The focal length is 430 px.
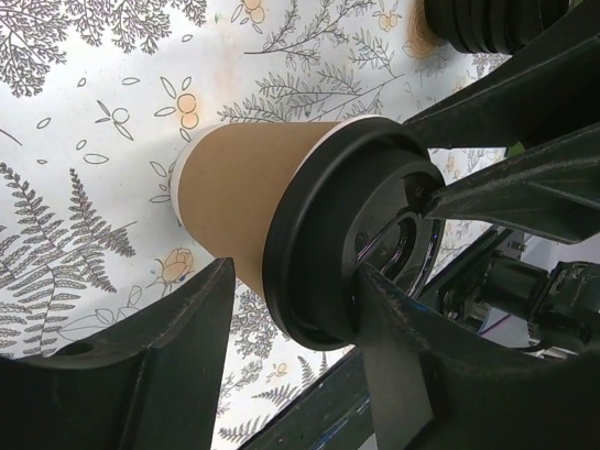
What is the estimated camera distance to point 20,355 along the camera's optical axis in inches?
7.09

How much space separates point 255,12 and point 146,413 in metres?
0.20

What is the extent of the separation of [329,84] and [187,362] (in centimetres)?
20.7

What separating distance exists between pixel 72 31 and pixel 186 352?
0.14 m

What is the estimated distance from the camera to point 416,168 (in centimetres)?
14.1

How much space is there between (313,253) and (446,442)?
0.07 metres

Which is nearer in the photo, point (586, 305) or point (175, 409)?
point (175, 409)

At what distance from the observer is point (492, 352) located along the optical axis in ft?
0.24

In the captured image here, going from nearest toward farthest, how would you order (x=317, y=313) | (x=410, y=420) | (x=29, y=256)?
(x=410, y=420)
(x=317, y=313)
(x=29, y=256)

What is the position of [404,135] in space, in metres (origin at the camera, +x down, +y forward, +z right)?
(-0.031, 0.148, 0.036)

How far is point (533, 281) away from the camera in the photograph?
1.531 ft

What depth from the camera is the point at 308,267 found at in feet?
0.43

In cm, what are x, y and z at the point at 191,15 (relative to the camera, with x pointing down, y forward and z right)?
(-9.3, 18.8, -4.8)

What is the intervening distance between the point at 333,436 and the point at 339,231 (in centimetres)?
31.7

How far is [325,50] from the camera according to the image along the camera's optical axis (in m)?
0.25

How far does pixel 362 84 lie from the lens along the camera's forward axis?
0.911ft

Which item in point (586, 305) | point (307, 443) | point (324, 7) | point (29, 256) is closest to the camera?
point (29, 256)

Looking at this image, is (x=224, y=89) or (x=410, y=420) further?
(x=224, y=89)

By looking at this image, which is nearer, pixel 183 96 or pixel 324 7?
pixel 183 96

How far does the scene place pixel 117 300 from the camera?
0.20 m

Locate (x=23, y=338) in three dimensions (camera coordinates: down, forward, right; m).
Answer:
(0.048, 0.179, -0.116)

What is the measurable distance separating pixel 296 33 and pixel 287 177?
5.09 inches

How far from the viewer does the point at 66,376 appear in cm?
4.4
